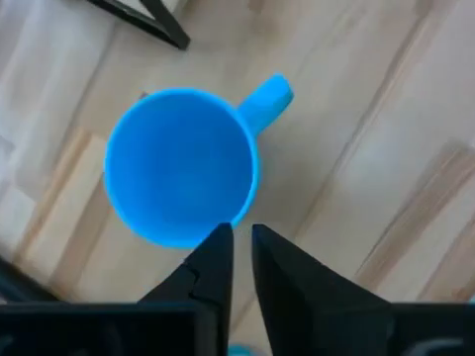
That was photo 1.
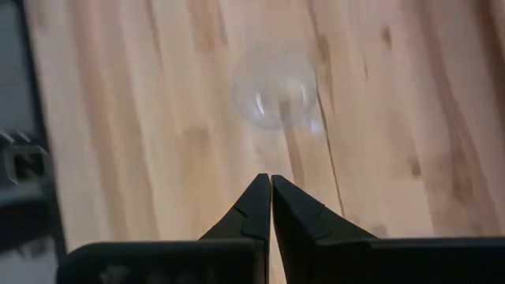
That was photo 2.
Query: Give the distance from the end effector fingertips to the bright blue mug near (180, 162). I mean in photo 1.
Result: ~11.1 centimeters
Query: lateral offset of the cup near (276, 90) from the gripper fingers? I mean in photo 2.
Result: 1.7 centimeters to the right
